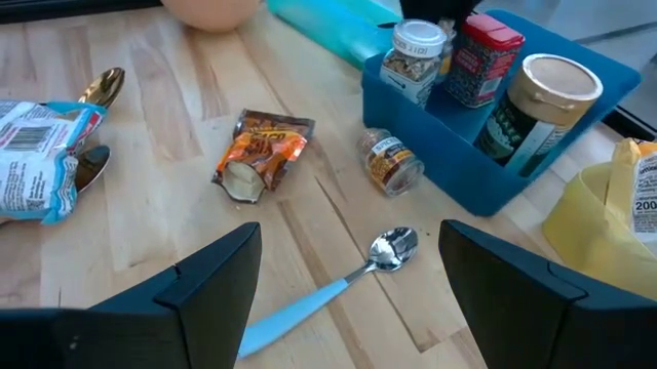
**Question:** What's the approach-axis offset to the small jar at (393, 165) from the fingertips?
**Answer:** 6.8 inches

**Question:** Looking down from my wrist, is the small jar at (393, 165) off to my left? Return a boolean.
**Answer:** false

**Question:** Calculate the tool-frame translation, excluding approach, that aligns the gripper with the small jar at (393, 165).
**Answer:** 1.8 inches to the right; 1.2 inches down

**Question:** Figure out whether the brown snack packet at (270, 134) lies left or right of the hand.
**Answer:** left

